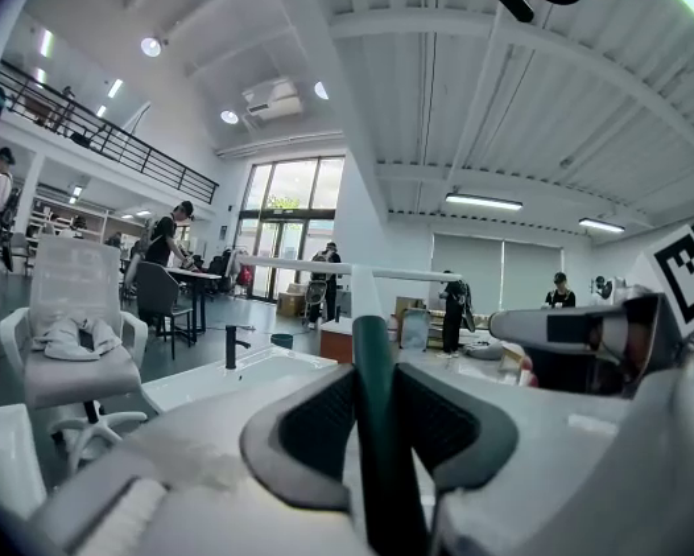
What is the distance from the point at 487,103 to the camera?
3.542 feet

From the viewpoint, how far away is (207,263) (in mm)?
5778

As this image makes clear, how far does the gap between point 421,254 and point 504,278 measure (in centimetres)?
198.8

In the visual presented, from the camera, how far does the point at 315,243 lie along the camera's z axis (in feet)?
16.466

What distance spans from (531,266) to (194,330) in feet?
19.728

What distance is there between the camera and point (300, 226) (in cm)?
518.9

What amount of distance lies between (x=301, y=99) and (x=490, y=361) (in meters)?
6.995

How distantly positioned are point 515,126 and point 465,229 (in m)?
2.784

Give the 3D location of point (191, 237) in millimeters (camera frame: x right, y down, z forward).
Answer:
(-5443, -1328, 6039)

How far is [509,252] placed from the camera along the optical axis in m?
3.566

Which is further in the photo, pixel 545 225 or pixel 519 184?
pixel 545 225

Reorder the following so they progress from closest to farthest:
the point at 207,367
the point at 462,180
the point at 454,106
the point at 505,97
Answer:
the point at 207,367
the point at 505,97
the point at 454,106
the point at 462,180

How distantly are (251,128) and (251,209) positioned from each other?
246.7 cm

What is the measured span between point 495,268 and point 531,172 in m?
2.446

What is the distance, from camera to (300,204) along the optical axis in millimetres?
5238

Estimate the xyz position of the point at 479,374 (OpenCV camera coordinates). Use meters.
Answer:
(1.881, 1.445, 2.386)

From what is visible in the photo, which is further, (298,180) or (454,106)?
(298,180)

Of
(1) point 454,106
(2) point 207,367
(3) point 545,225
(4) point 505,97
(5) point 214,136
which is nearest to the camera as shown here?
(2) point 207,367

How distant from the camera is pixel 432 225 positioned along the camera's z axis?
3957 mm

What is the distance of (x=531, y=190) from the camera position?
1.835 metres

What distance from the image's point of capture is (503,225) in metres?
3.489

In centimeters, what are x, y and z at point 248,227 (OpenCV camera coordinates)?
(-302.4, -148.7, 571.6)

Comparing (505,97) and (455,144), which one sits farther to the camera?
(455,144)
